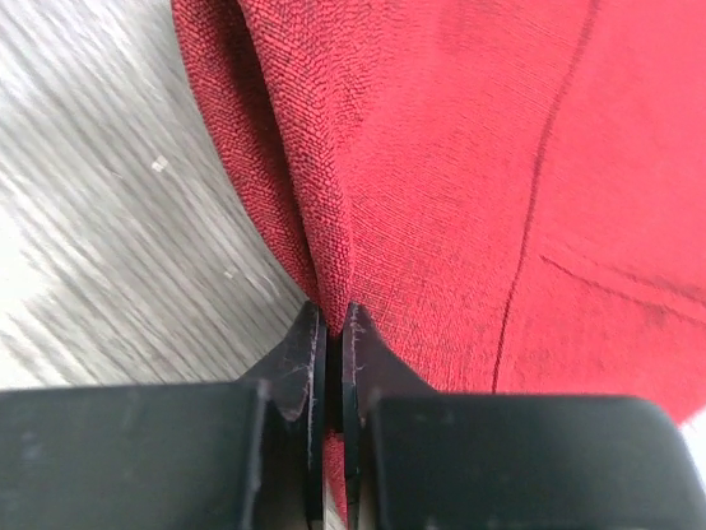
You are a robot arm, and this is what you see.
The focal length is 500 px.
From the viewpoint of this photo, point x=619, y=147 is 219 millimetres away.
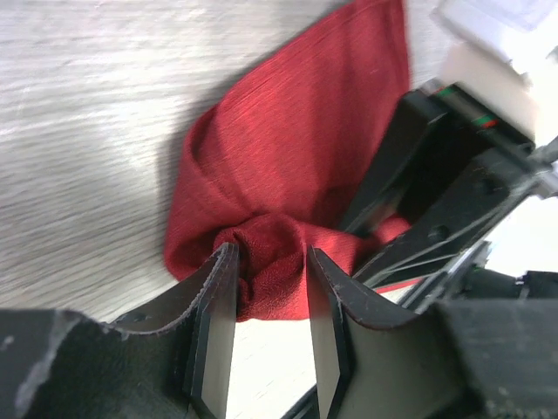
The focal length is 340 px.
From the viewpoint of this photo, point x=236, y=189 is 162 millimetres away.
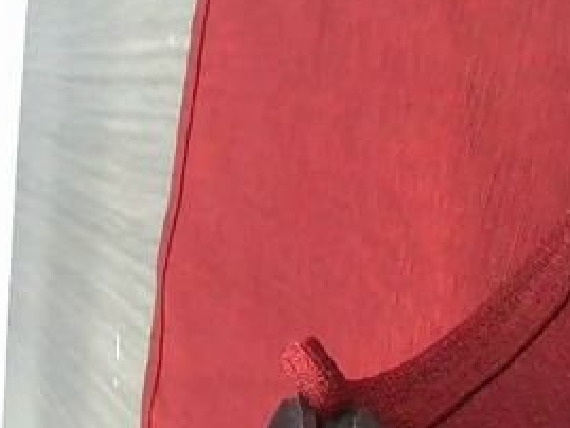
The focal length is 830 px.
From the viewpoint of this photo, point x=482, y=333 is 155 millimetres away.
